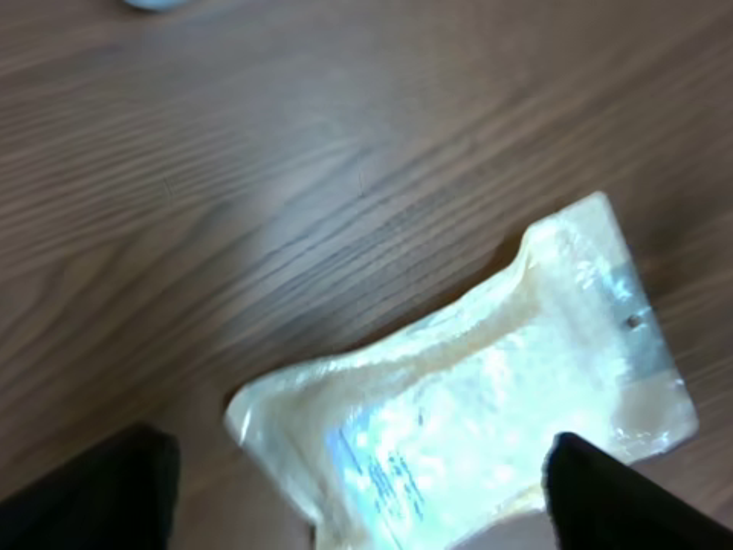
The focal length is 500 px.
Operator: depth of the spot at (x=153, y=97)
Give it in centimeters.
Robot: It's about 24.2 cm away.
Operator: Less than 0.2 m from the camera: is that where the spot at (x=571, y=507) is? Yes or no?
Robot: Yes
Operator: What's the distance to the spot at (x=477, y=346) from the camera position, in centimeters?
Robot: The camera is 26.5 cm from the spot at (x=477, y=346).
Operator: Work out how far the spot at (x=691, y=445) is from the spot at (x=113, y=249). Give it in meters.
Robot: Roughly 0.367 m in a straight line.
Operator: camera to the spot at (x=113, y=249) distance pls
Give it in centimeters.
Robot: Its depth is about 24.2 cm.
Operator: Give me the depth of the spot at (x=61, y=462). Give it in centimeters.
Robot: It's roughly 24.1 cm from the lens.
